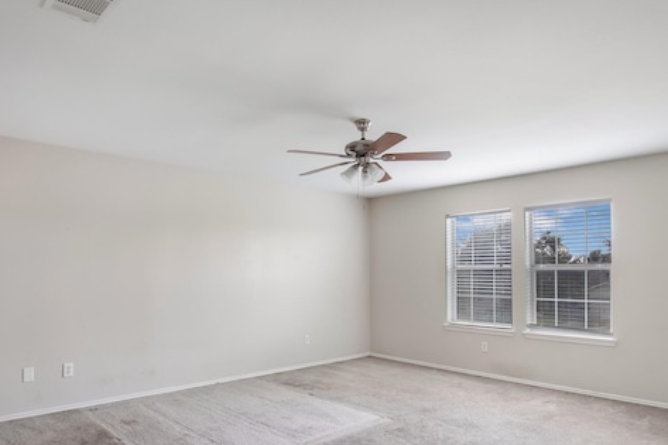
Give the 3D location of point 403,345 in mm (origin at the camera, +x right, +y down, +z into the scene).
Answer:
(990, 1788, 6570)

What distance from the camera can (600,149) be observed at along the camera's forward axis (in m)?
4.54

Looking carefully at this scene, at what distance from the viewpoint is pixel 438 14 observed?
2214 millimetres

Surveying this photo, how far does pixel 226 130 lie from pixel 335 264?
328cm

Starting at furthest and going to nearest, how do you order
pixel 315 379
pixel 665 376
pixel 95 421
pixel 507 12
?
1. pixel 315 379
2. pixel 665 376
3. pixel 95 421
4. pixel 507 12

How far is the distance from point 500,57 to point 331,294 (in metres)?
4.46

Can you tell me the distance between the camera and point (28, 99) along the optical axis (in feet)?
10.1

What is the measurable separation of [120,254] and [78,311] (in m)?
0.68

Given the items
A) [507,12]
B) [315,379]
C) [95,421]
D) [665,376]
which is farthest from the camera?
[315,379]

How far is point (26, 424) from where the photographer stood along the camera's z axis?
139 inches

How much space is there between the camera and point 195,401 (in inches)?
170

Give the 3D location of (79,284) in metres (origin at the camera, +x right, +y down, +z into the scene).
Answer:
(-2.45, 0.60, 4.18)

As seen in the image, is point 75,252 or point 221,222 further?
point 221,222

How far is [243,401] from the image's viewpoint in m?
4.37

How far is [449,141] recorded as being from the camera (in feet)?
13.9

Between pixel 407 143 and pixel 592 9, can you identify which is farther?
pixel 407 143

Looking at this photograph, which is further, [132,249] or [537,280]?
[537,280]

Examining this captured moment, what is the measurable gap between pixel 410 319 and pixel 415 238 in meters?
1.17

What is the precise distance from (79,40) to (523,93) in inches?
106

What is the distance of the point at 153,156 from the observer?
4.62 meters

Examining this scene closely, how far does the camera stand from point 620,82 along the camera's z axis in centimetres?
303

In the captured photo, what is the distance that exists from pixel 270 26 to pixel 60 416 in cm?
373

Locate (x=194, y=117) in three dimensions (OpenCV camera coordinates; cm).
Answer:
(-109, -81, 352)
